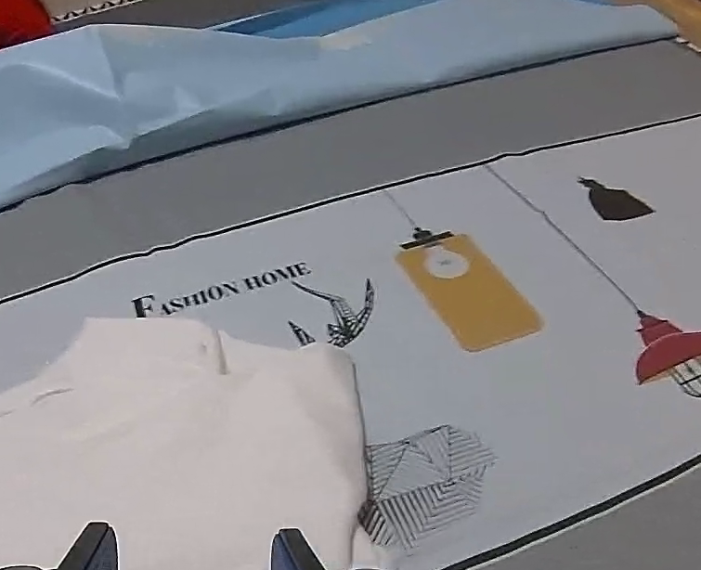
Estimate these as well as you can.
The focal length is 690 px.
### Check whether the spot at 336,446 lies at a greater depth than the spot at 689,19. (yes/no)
no

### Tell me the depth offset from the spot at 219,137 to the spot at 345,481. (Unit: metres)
I'd say -0.309m.

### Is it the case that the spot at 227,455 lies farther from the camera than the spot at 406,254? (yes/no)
no

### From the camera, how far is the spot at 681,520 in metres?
Somewhere near 0.311m.

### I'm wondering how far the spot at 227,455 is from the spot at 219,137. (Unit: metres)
Just about 0.373m.

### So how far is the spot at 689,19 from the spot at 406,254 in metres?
I get 0.636m.

